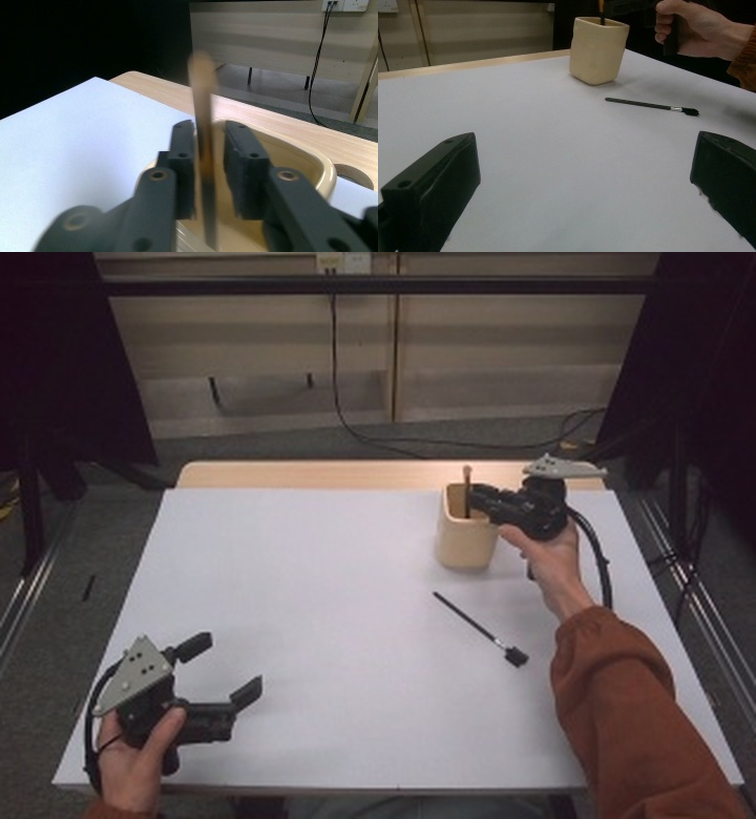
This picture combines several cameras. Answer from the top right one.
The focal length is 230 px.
the cup at (597,49) grasp width ... 0.100 meters
depth reading for the cup at (597,49) ... 0.396 meters
